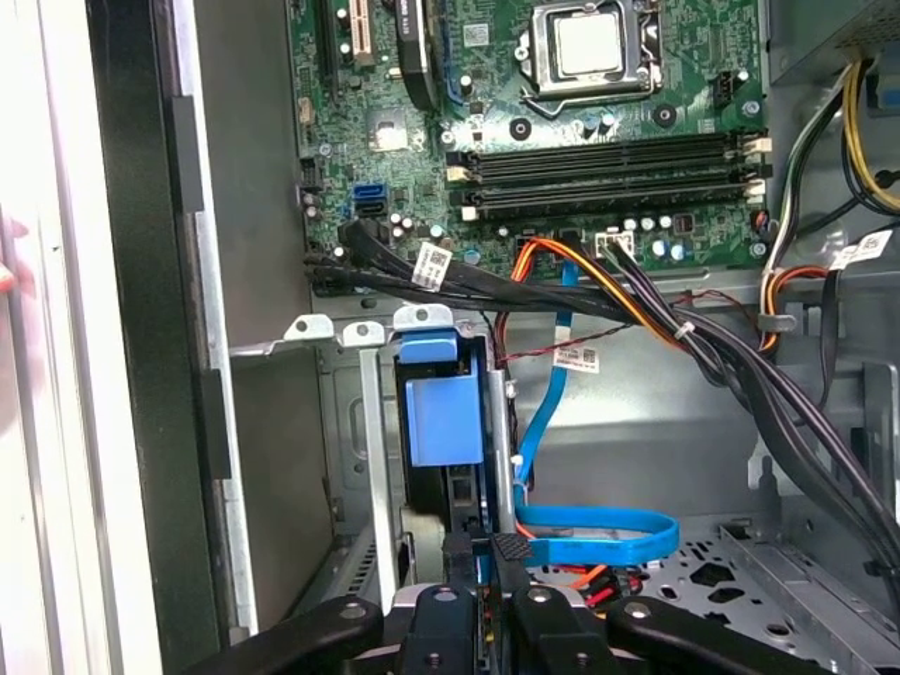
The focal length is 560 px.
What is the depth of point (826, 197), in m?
0.293
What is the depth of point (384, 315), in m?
0.320
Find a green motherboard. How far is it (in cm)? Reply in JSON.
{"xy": [363, 134], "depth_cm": 30.3}
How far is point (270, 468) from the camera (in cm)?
24.2
